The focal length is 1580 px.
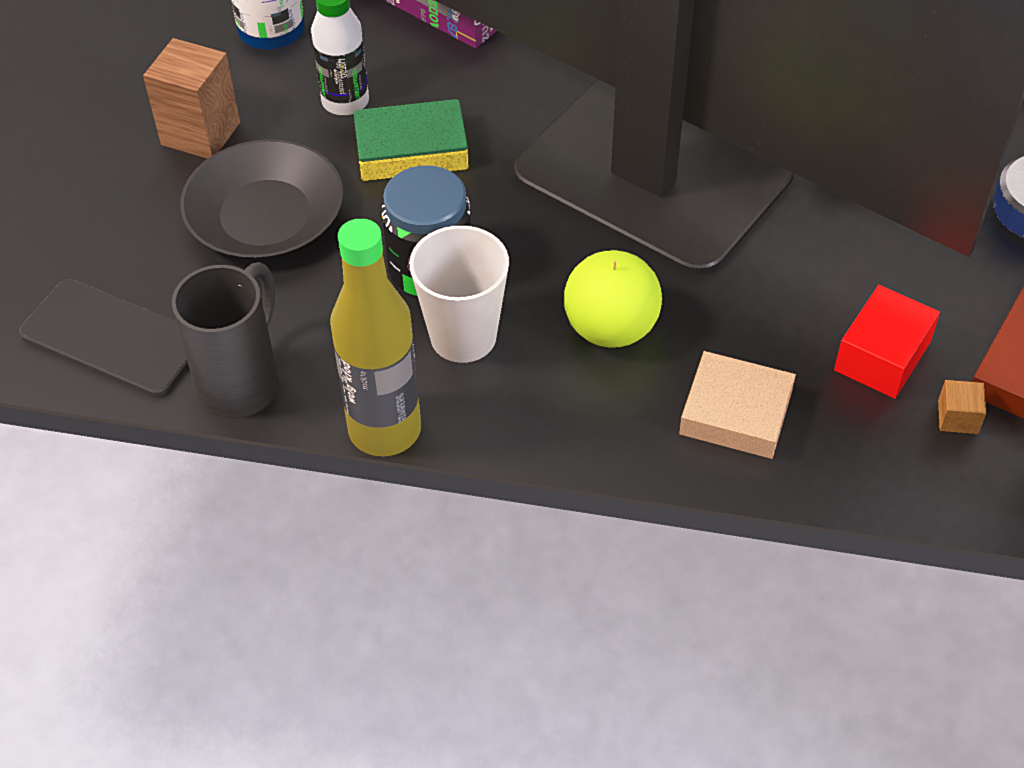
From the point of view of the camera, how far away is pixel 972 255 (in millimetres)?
1398

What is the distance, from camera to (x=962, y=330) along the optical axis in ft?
4.418

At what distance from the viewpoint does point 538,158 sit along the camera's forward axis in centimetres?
146.2

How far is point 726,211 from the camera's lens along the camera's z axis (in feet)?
4.657

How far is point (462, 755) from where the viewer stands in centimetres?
205.8

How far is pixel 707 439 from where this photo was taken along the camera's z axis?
1.277 metres

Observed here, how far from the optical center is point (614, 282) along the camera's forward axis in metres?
1.287

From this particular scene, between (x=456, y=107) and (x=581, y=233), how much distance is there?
176 mm

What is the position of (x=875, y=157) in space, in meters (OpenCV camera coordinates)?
(0.292, -0.182, 1.272)

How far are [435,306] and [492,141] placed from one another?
28.3 centimetres

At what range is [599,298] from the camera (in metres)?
1.286

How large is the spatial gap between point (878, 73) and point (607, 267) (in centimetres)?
26.1

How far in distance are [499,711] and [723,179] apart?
0.923 metres

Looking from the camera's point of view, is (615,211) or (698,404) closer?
(698,404)

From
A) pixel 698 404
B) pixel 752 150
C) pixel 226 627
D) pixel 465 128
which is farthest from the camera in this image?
pixel 226 627

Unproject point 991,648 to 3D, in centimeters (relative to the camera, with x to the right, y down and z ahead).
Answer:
(64.9, 35.8, 214.2)

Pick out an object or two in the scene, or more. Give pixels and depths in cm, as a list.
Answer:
- mug (234,351): 123.4 cm

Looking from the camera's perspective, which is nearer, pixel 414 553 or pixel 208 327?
pixel 208 327
